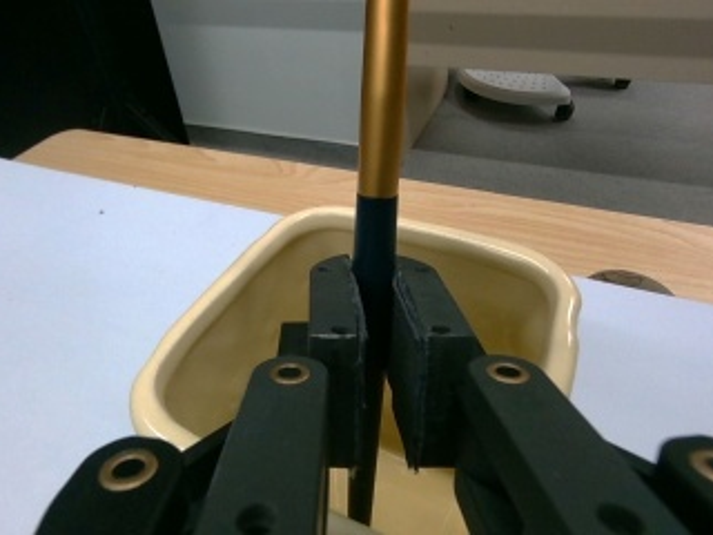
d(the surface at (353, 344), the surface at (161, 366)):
0.047 meters
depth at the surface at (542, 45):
1.135 meters
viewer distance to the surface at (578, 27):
1.085 meters
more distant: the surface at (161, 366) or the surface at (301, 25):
the surface at (301, 25)
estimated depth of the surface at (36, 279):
0.289 meters
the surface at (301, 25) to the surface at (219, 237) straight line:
1.155 meters
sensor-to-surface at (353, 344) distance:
0.076 meters
